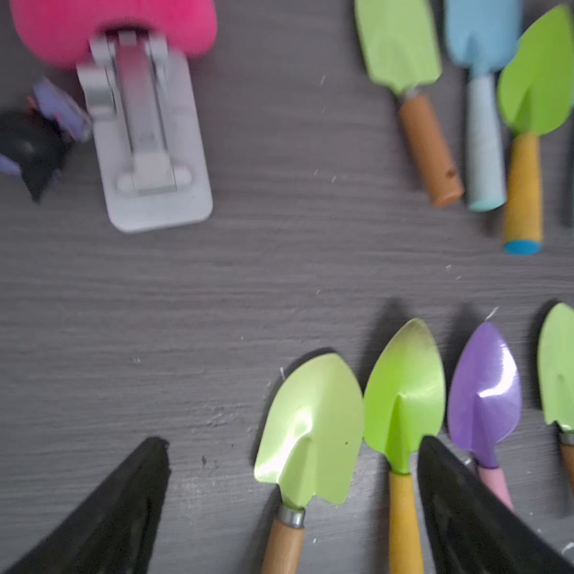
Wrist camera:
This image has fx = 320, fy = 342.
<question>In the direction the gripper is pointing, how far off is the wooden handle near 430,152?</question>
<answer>18 cm</answer>
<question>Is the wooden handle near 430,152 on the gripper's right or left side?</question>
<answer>Right</answer>
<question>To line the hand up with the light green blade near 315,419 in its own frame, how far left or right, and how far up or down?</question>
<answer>Right by 2 cm, then down by 10 cm</answer>
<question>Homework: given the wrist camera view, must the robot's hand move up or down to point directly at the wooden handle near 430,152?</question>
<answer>Up</answer>
